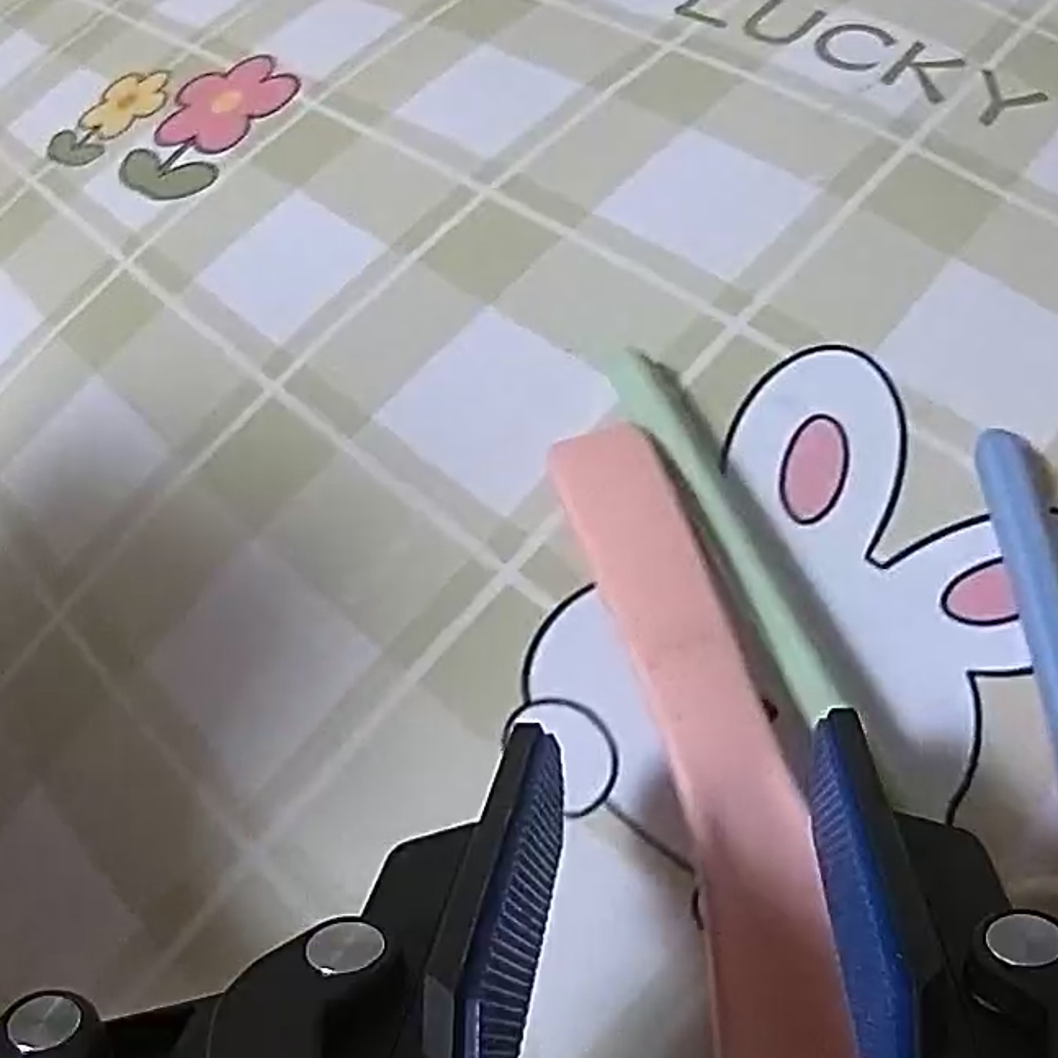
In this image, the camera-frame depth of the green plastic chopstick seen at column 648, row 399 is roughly 175 mm.
